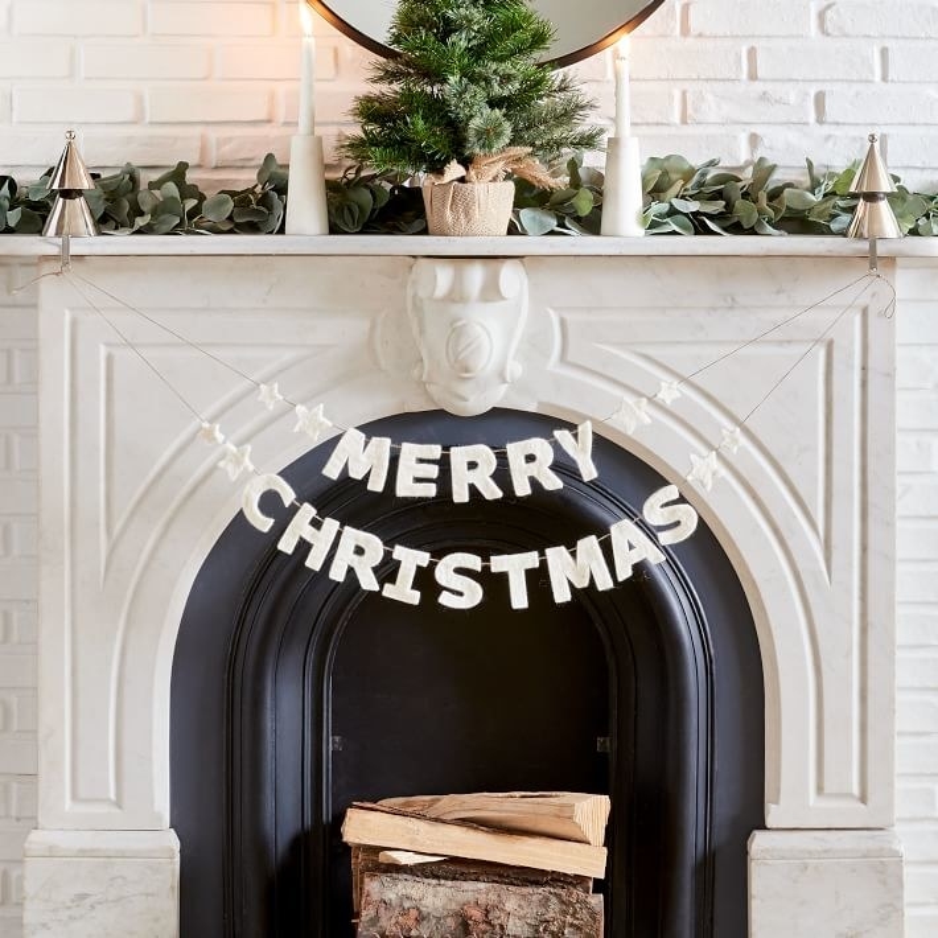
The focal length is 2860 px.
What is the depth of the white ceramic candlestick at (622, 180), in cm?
416.2
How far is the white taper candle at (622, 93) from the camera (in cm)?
414.3
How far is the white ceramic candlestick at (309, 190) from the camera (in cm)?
415.8
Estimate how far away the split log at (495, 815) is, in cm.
427.2
